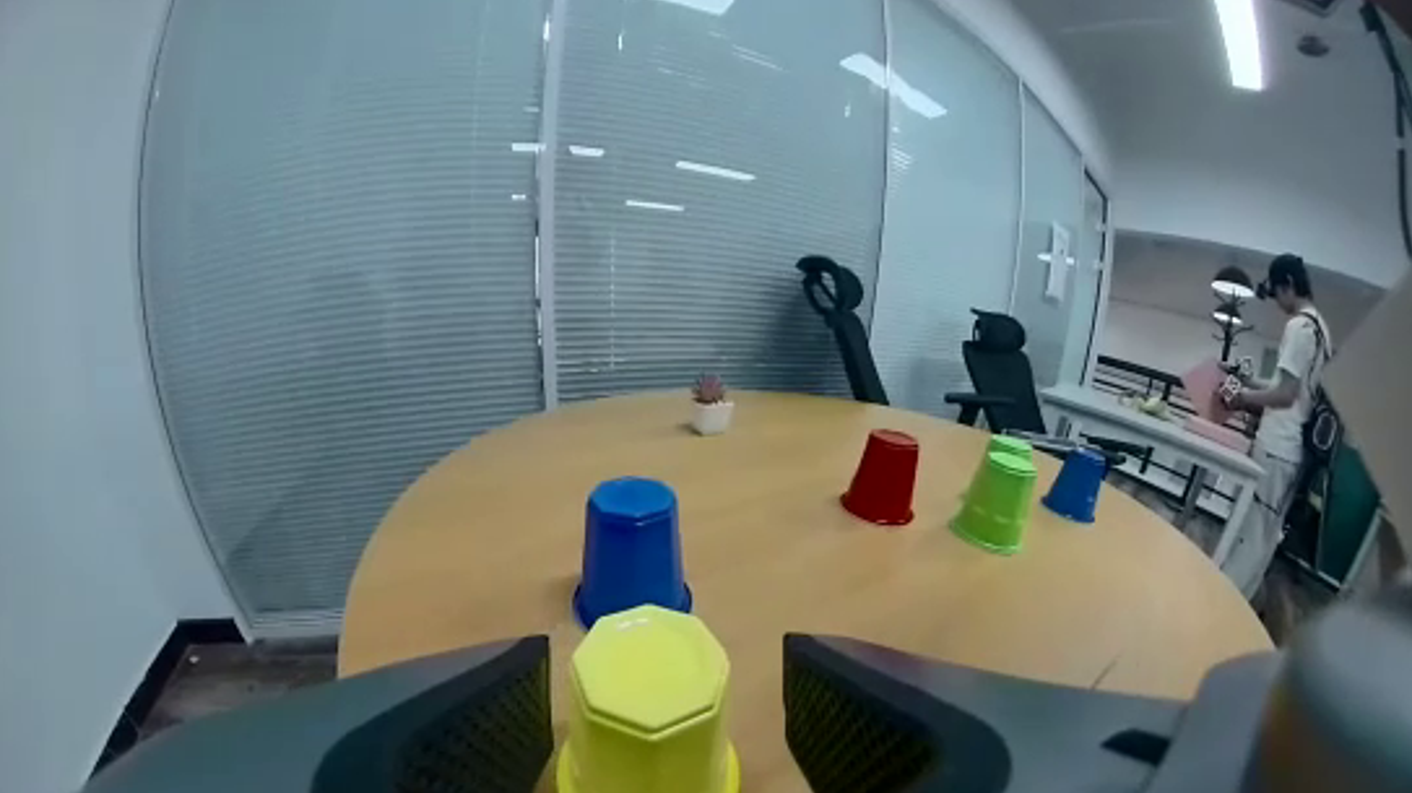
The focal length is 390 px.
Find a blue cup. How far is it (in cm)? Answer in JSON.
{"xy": [635, 562], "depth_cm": 19.7}
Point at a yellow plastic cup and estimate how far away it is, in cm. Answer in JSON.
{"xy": [646, 763], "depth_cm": 7.7}
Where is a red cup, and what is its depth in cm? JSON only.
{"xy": [882, 484], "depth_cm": 33.7}
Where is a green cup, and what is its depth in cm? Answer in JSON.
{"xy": [999, 497], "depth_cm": 29.0}
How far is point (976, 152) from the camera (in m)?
1.205
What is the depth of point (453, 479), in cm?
39.5
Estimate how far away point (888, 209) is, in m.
1.150
